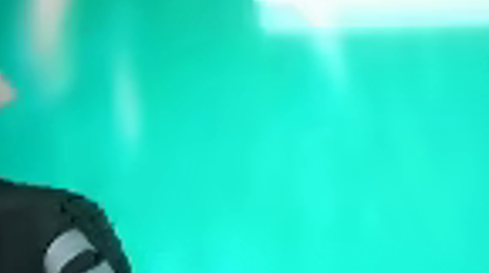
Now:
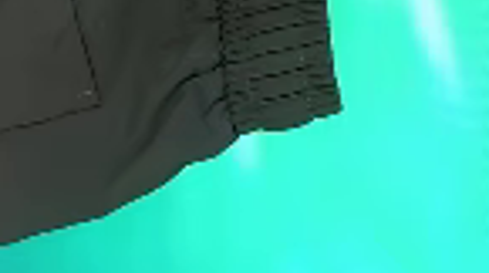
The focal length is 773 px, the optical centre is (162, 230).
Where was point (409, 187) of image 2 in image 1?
[281, 173]
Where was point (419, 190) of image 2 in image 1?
[291, 177]
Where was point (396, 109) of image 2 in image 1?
[274, 99]
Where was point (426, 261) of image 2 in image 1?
[293, 246]
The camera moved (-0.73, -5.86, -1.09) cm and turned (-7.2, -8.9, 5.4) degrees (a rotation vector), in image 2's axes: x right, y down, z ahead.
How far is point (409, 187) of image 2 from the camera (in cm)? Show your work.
In image 1: (281, 173)
Lens distortion: small
Without the rotation = (281, 173) rotated by (7.2, 8.9, -5.4) degrees = (400, 52)
Disparity in y = 52 - 187 = -135 px
Pixels from centre = 52 - 230 = -178 px
Depth = (focal length * move down - pixels from centre * move ahead) / disparity = (773 * (-5.86) - (-178) * (-1.09)) / (-135) = (-4529.78 - 194.02) / (-135) = -4723.8 / (-135) = 35.0 cm
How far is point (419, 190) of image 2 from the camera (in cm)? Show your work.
In image 1: (291, 177)
Lens distortion: small
Without the rotation = (291, 177) rotated by (7.2, 8.9, -5.4) degrees = (412, 55)
Disparity in y = 55 - 190 = -135 px
Pixels from centre = 55 - 230 = -175 px
Depth = (focal length * move down - pixels from centre * move ahead) / disparity = (773 * (-5.86) - (-175) * (-1.09)) / (-135) = (-4529.78 - 190.75) / (-135) = -4720.53 / (-135) = 35.0 cm
